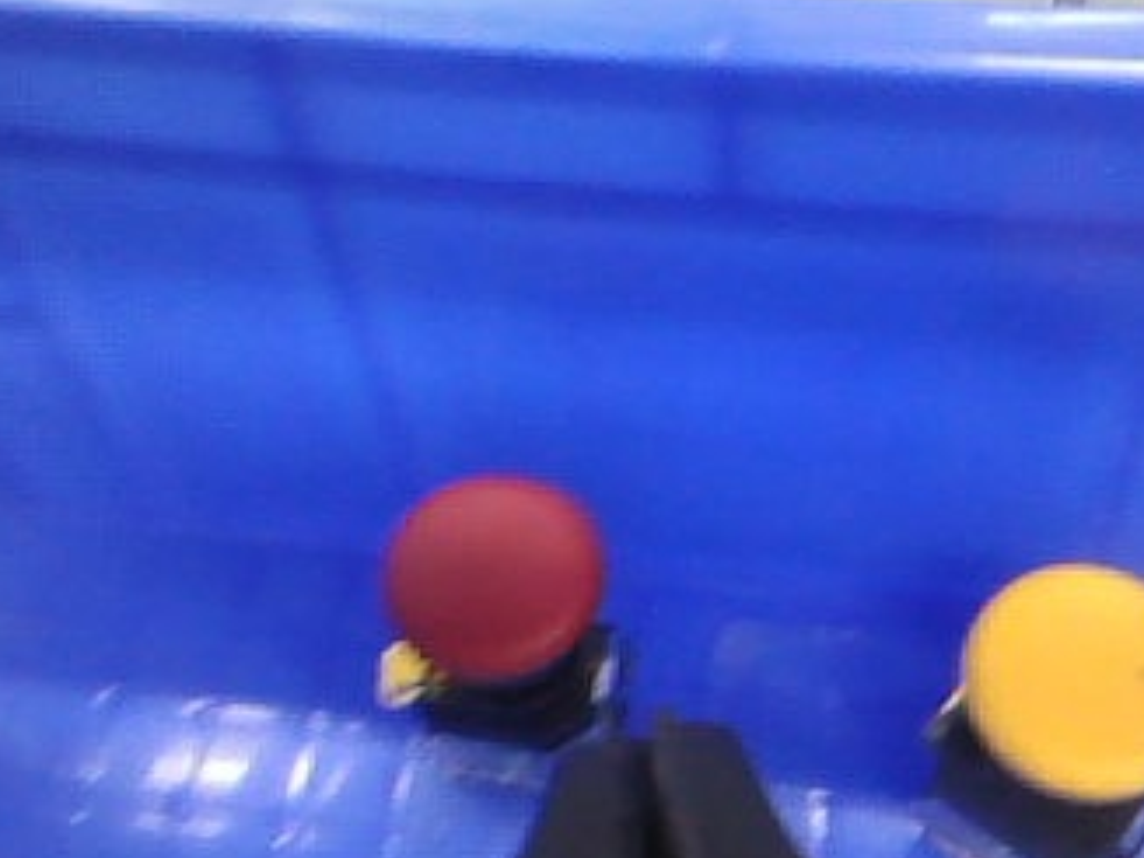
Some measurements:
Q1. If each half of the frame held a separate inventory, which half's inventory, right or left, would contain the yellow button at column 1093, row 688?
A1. right

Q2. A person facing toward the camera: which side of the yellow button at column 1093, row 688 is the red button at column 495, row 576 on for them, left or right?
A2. right

